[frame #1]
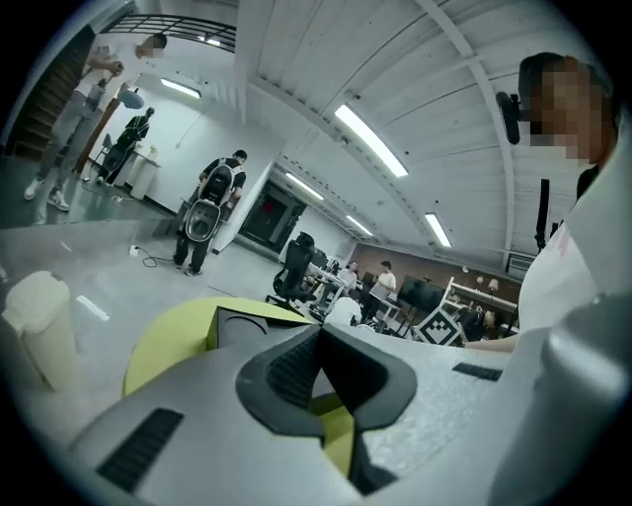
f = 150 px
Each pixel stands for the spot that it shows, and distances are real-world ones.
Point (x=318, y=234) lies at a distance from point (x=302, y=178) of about 1.72 meters.
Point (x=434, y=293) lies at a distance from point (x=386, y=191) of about 2.97 meters.
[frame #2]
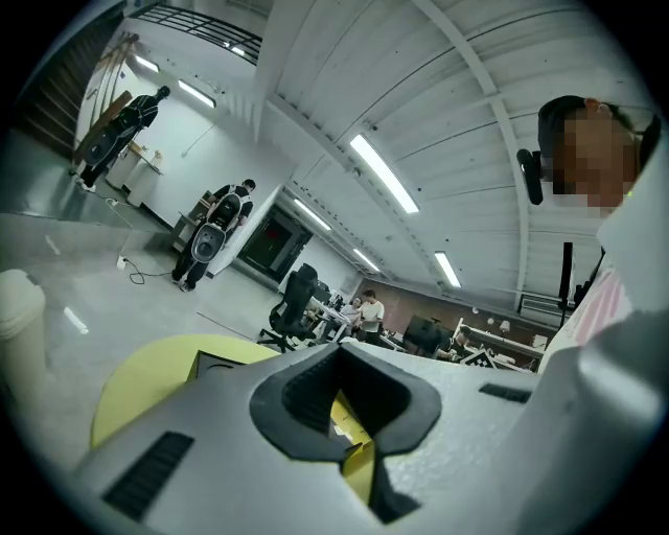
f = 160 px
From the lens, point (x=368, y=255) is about 4.76 meters away.
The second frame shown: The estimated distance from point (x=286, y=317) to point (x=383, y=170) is 2.00 meters.
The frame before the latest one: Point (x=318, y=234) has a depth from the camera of 4.57 meters.
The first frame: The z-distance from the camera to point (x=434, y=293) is 3.31 meters.
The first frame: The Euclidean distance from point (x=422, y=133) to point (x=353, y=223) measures 3.45 meters.
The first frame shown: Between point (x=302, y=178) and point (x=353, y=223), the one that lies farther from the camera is point (x=353, y=223).
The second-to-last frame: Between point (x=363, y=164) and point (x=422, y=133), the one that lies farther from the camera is point (x=363, y=164).
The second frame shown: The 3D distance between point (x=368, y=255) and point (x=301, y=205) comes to 2.42 meters.
